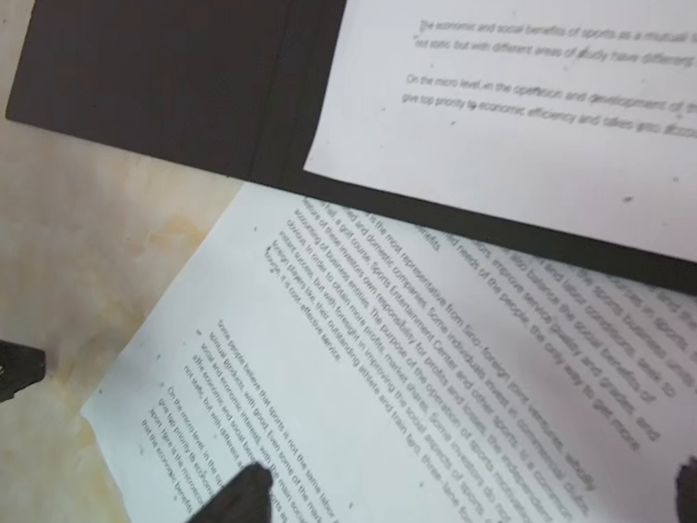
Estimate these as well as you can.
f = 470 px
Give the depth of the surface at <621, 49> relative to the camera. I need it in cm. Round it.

Roughly 12 cm

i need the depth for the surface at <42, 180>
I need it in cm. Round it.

Roughly 33 cm

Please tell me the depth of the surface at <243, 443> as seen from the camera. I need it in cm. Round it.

Roughly 21 cm

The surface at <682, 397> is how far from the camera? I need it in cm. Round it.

Roughly 11 cm

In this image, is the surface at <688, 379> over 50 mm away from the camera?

Yes

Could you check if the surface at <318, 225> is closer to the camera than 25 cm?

Yes

